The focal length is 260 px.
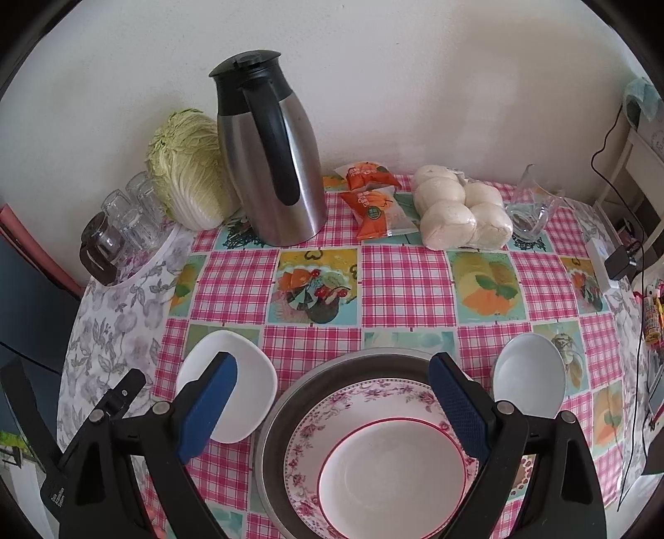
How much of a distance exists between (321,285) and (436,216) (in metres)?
0.18

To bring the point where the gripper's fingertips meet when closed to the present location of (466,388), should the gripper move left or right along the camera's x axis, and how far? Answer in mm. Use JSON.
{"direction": "right", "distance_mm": 49}

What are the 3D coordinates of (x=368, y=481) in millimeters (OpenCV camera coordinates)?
(38, 199, 199)

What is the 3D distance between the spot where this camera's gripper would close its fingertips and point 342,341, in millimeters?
179

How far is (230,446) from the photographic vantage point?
246 millimetres

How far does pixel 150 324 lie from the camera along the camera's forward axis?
33.9cm

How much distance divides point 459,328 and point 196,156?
41.7 cm

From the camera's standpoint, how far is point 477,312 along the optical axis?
0.985 feet

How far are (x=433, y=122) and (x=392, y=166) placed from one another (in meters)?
0.13

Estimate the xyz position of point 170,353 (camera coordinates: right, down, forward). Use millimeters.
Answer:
(-237, 101, 312)

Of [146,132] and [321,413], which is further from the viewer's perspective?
[146,132]

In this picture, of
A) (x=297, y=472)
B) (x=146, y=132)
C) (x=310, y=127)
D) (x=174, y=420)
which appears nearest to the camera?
(x=174, y=420)

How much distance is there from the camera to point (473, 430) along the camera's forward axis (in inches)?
2.59

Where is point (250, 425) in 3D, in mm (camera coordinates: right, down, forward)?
(-77, 134, 208)

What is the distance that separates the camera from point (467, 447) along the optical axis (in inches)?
2.64

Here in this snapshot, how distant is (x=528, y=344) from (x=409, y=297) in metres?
0.17

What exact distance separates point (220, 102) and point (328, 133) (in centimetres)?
24.9

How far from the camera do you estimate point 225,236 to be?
16.25 inches

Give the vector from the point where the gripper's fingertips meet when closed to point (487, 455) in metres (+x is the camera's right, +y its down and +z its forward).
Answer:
(0.047, 0.016, -0.076)

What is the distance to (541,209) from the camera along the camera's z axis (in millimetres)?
269

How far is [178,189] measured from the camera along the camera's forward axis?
30.3 cm

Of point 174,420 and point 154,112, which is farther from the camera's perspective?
point 154,112

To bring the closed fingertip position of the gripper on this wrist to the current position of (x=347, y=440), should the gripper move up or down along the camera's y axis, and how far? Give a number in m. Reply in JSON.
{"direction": "down", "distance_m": 0.081}

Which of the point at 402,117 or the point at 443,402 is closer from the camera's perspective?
the point at 443,402

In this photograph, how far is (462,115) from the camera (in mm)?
348

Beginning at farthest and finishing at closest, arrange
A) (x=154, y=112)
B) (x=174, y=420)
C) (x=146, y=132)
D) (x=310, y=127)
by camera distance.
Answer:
(x=146, y=132), (x=154, y=112), (x=310, y=127), (x=174, y=420)

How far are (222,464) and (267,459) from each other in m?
0.10
